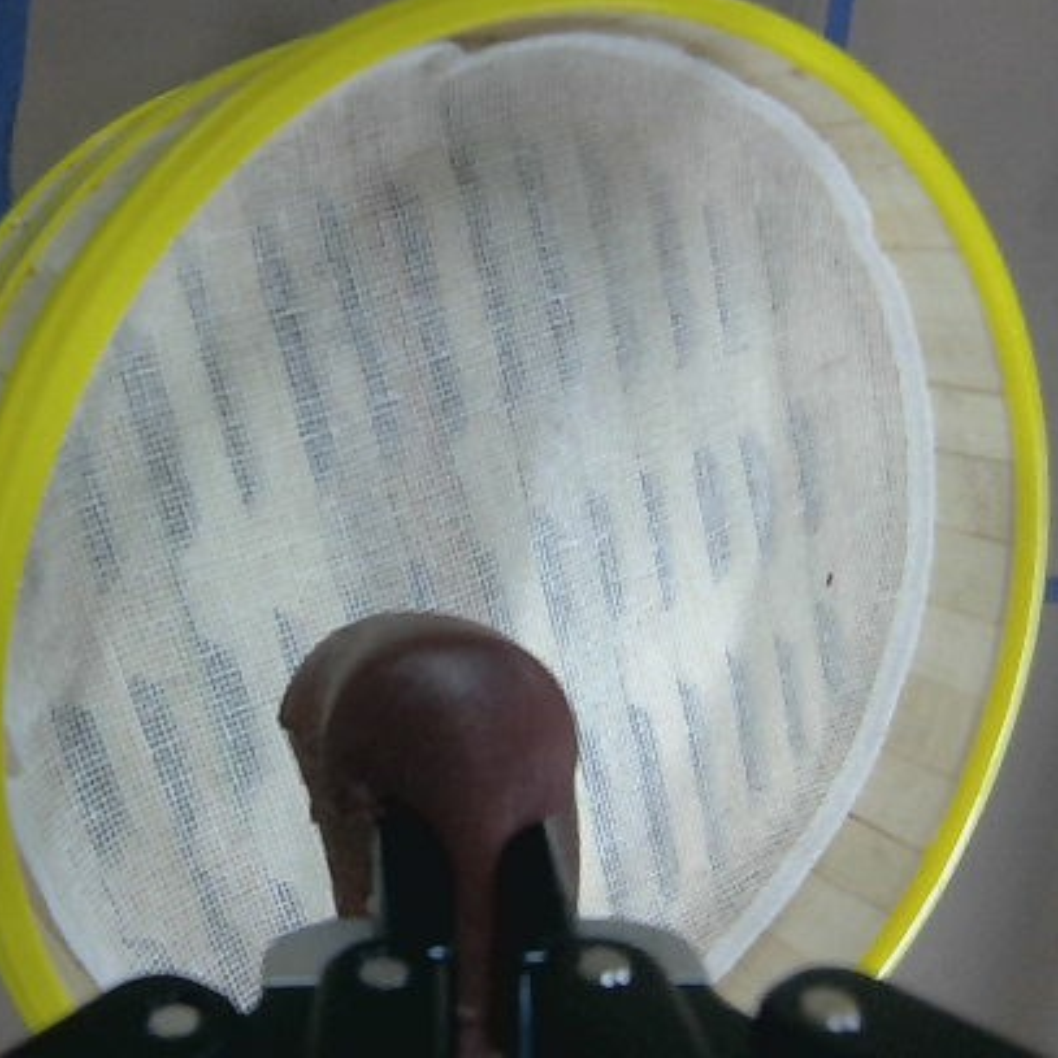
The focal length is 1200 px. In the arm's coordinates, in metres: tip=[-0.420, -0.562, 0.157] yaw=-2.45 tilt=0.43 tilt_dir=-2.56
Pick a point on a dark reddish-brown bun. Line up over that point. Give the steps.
Dark reddish-brown bun: at (425, 749)
Spot straight below the gripper: (259, 685)
Offset right in the picture ≈ -0.012 m (as if seen from straight overhead; perspective puts the point's pixel right of the landing spot)
Offset up in the picture ≈ 0.025 m (as if seen from straight overhead; perspective puts the point's pixel below the landing spot)
Picture right, in the arm's axes = (cos(yaw), sin(yaw)) = (cos(-2.45), sin(-2.45)) = (-0.770, -0.638)
Picture up, in the arm's axes = (-sin(yaw), cos(yaw)) = (0.638, -0.770)
Move = offset right × picture right + offset up × picture up = -0.012 × (-0.770, -0.638) + 0.025 × (0.638, -0.770) = (0.025, -0.012) m
New position = tip + move = (-0.420, -0.562) + (0.025, -0.012) = (-0.395, -0.574) m
Distance to move = √(0.025² + (-0.012)²) = 0.028 m
Already lined up (within 0.02 m)? 0.028 ≥ 0.02, so no
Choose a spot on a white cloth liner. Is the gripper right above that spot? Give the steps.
White cloth liner: at (565, 383)
Spot straight below the gripper: (259, 685)
Offset right in the picture ≈ 0.069 m
Offset up in the picture ≈ 0.055 m
Picture right, in the arm's axes = (cos(yaw), sin(yaw)) = (cos(-2.45), sin(-2.45)) = (-0.770, -0.638)
Picture up, in the arm's axes = (-sin(yaw), cos(yaw)) = (0.638, -0.770)
Move = offset right × picture right + offset up × picture up = 0.069 × (-0.770, -0.638) + 0.055 × (0.638, -0.770) = (-0.018, -0.086) m
New position = tip + move = (-0.420, -0.562) + (-0.018, -0.086) = (-0.438, -0.648) m
Distance to move = √((-0.018)² + (-0.086)²) = 0.088 m
Lined up (within 0.02 m)? 0.088 ≥ 0.02, so no
